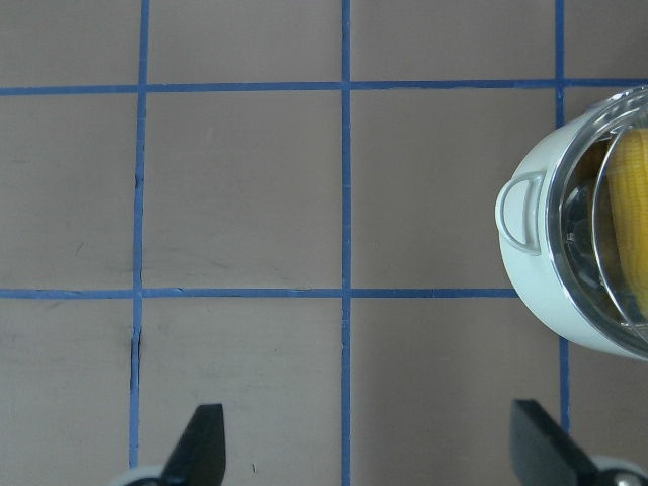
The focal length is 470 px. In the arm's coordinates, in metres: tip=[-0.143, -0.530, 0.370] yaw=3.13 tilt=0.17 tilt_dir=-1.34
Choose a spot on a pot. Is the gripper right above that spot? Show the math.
Pot: at (543, 207)
Going straight down, the gripper lands at: (352, 315)
Error right in the picture ≈ 0.165 m
Error up in the picture ≈ 0.103 m
Picture right, in the arm's axes = (cos(yaw), sin(yaw)) = (cos(3.13), sin(3.13)) = (-1.000, 0.012)
Picture up, in the arm's axes = (-sin(yaw), cos(yaw)) = (-0.012, -1.000)
Move = error right × picture right + error up × picture up = 0.165 × (-1.000, 0.012) + 0.103 × (-0.012, -1.000) = (-0.166, -0.101) m
Goal = tip + move = (-0.143, -0.530) + (-0.166, -0.101) = (-0.309, -0.631) m
Length of the move = √((-0.166)² + (-0.101)²) = 0.194 m
Lined up (within 0.02 m)? 0.194 ≥ 0.02, so no
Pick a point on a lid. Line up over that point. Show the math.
Lid: at (620, 191)
Going straight down, the gripper lands at: (352, 315)
Error right in the picture ≈ 0.259 m
Error up in the picture ≈ 0.123 m
Picture right, in the arm's axes = (cos(yaw), sin(yaw)) = (cos(3.13), sin(3.13)) = (-1.000, 0.012)
Picture up, in the arm's axes = (-sin(yaw), cos(yaw)) = (-0.012, -1.000)
Move = error right × picture right + error up × picture up = 0.259 × (-1.000, 0.012) + 0.123 × (-0.012, -1.000) = (-0.260, -0.120) m
Goal = tip + move = (-0.143, -0.530) + (-0.260, -0.120) = (-0.403, -0.650) m
Length of the move = √((-0.260)² + (-0.120)²) = 0.286 m
Lined up to begin with (within 0.02 m)? 0.286 ≥ 0.02, so no
